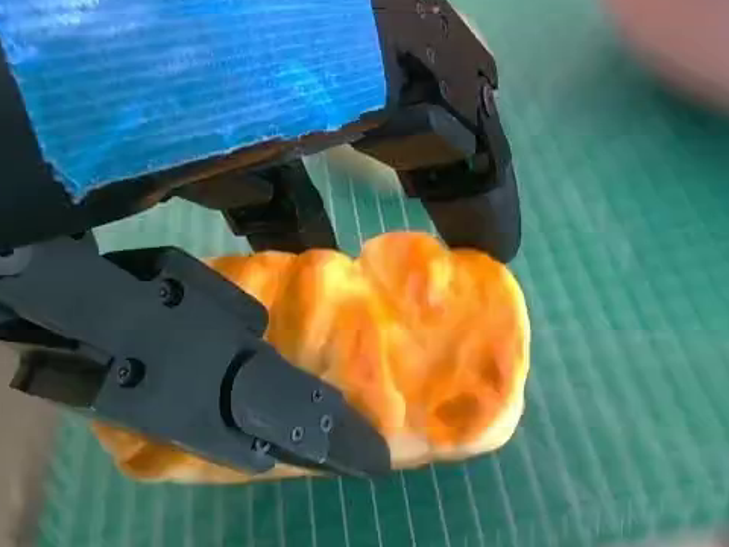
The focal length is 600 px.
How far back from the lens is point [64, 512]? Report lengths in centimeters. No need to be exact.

about 19 cm

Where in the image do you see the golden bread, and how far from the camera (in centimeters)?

[371, 357], 14 cm

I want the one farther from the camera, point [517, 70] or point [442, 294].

point [517, 70]

